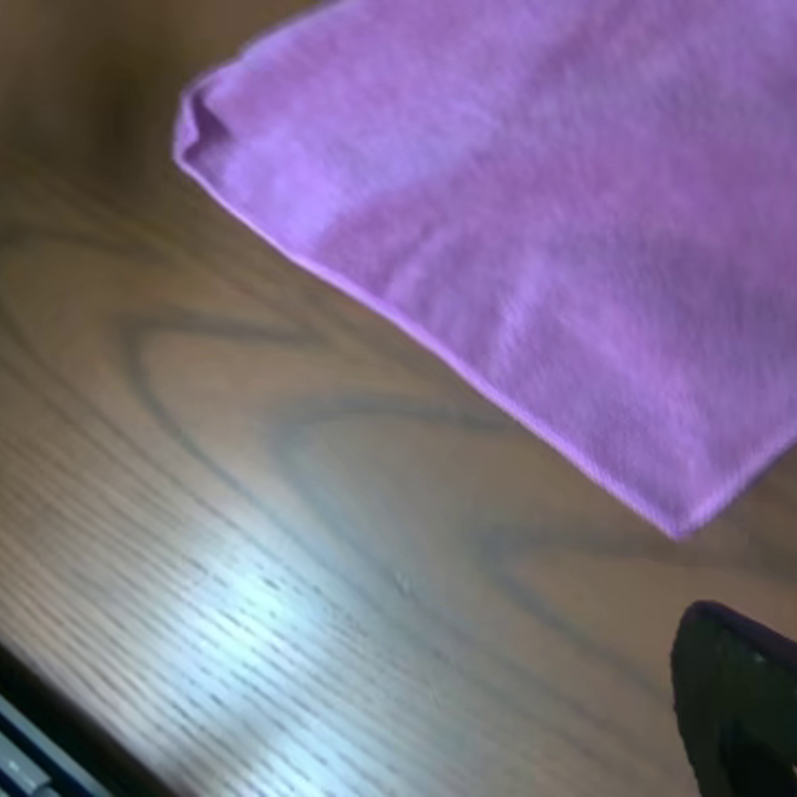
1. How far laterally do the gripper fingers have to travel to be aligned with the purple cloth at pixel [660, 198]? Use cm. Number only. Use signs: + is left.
-12.7
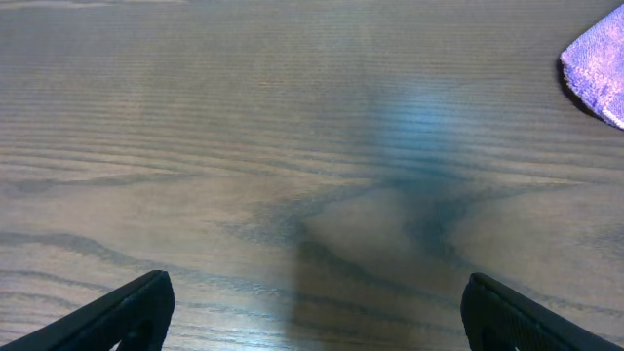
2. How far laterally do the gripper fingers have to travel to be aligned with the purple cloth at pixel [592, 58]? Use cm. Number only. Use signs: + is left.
-19.9
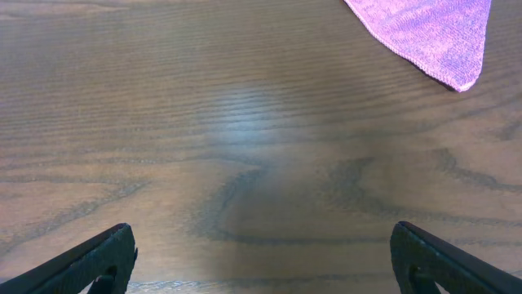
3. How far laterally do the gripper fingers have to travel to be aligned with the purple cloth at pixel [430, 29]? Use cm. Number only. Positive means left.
-15.2
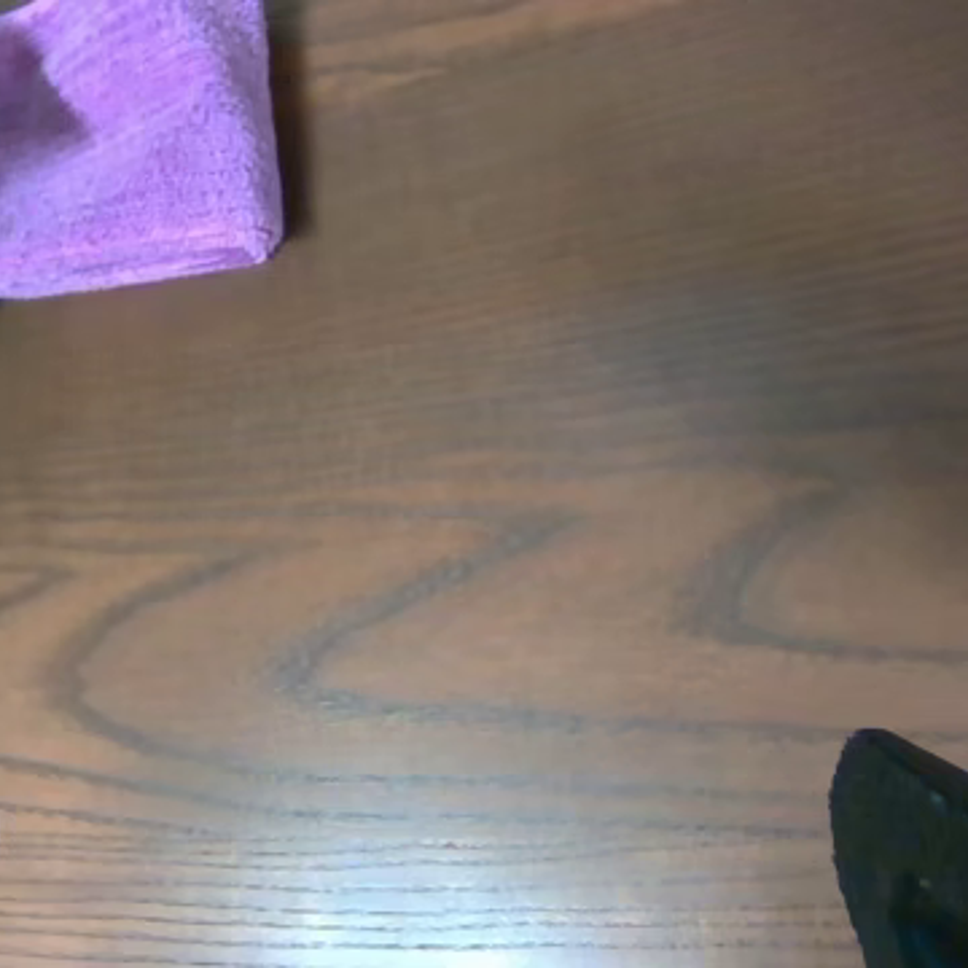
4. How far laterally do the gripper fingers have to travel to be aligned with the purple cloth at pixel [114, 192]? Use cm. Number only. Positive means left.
+10.7
